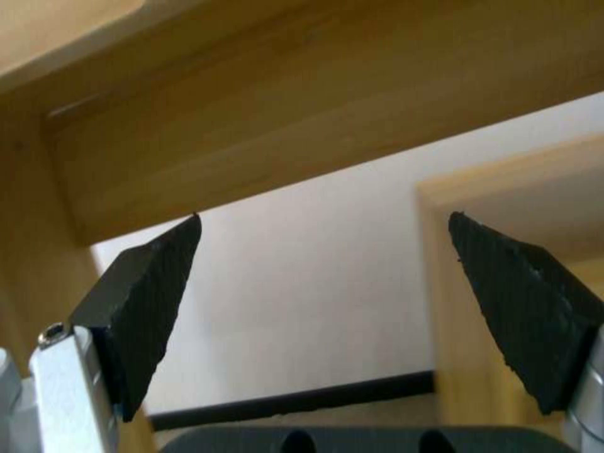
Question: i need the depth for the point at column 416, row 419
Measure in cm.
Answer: 76.4

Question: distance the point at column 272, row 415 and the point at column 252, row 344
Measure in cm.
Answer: 18.4

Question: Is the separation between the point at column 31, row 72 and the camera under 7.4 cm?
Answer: No

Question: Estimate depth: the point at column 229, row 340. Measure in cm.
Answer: 90.9

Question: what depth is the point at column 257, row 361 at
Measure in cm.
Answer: 91.3

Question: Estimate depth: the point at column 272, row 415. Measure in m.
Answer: 0.929

